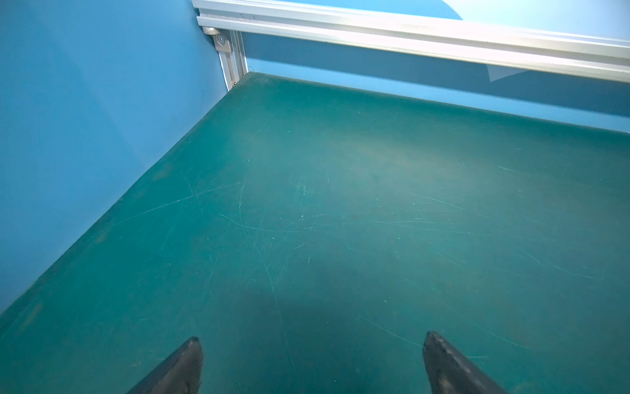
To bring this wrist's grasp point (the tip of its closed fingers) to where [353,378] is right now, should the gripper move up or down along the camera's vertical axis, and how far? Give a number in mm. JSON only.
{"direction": "down", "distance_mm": 47}

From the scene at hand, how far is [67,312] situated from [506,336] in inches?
12.07

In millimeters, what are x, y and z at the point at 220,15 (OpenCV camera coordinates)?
(-129, -256, 313)

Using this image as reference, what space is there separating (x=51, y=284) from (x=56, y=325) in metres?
0.03

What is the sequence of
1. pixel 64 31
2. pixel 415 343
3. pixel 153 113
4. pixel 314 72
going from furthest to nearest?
1. pixel 314 72
2. pixel 153 113
3. pixel 64 31
4. pixel 415 343

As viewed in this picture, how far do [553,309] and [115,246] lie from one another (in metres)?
0.35

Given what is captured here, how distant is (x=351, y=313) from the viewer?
15.8cm

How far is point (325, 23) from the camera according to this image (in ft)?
0.93

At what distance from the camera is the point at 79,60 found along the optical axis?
22.1 cm

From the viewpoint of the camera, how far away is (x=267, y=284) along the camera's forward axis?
16.8 cm

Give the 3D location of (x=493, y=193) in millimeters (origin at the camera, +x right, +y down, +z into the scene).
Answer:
(190, -15, 229)

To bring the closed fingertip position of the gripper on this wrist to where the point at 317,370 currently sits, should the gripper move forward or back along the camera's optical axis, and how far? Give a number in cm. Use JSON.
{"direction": "forward", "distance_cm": 4.5}

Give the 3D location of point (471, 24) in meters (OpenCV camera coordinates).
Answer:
(0.186, -0.201, 0.257)

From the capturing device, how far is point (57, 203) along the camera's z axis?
216mm

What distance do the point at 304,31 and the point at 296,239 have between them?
0.868ft

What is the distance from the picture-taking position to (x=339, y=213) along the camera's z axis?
0.684 feet

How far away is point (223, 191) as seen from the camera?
220 mm

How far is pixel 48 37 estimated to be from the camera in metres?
0.20

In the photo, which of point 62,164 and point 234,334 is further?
point 62,164

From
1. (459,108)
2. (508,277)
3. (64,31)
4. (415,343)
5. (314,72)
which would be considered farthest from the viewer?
(314,72)

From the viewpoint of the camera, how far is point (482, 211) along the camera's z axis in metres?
0.22

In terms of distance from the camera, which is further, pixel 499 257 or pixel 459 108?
pixel 459 108

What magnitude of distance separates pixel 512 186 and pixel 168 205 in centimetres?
35.3

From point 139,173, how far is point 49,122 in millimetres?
88

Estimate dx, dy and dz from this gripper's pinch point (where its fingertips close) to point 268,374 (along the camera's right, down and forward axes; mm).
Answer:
(-26, 45, 42)

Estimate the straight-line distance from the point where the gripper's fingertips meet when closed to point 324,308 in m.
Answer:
0.07

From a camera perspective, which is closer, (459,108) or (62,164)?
(62,164)
